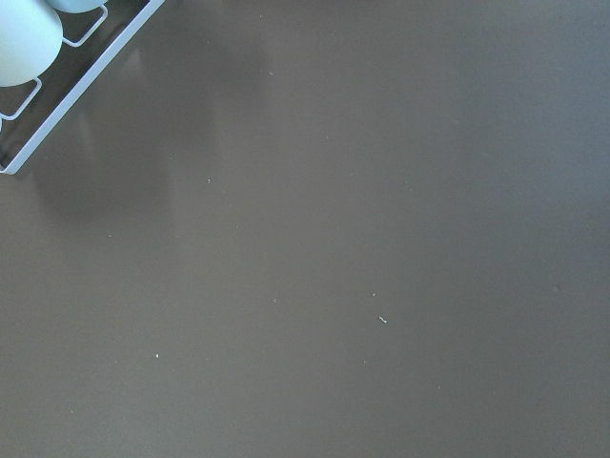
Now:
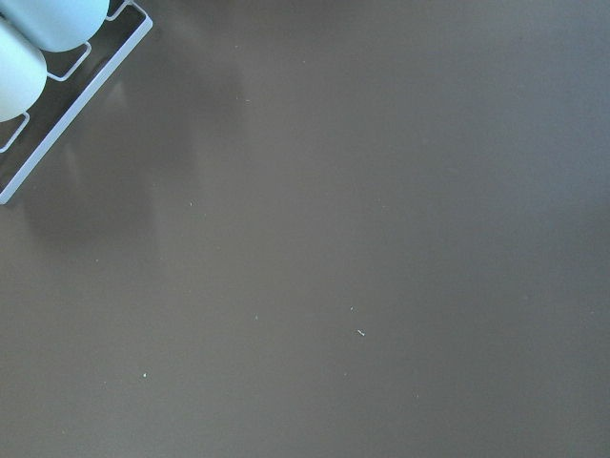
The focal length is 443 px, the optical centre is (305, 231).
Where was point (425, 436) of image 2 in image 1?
[443, 427]
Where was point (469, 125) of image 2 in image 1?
[503, 107]
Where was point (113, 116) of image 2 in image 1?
[129, 86]
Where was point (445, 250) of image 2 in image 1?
[472, 237]
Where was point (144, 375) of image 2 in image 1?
[156, 355]
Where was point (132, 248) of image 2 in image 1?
[146, 225]
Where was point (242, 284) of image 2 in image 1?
[260, 266]
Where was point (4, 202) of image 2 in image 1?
[13, 172]
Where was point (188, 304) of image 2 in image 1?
[203, 285]
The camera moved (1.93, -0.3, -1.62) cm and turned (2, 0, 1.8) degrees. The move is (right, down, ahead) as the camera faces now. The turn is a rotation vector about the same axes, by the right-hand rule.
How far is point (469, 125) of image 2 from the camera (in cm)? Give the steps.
Match in image 1: (503, 107)
Lens distortion: small
Without the rotation = (503, 107) rotated by (-2, 0, -1.8) degrees = (497, 117)
Parallax in x = 497 - 469 = 28 px
Pixels from centre = 497 - 305 = 192 px
Depth = (focal length * move right - pixels from centre * move ahead) / parallax = (443 * 1.93 - 192 * (-1.62)) / 28 = (854.99 - (-311.04)) / 28 = 1166.03 / 28 = 41.6 cm
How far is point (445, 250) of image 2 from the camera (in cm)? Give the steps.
Match in image 1: (472, 237)
Lens distortion: small
Without the rotation = (472, 237) rotated by (-2, 0, -1.8) degrees = (472, 247)
Parallax in x = 472 - 445 = 27 px
Pixels from centre = 472 - 305 = 167 px
Depth = (focal length * move right - pixels from centre * move ahead) / parallax = (443 * 1.93 - 167 * (-1.62)) / 27 = (854.99 - (-270.54)) / 27 = 1125.53 / 27 = 41.7 cm
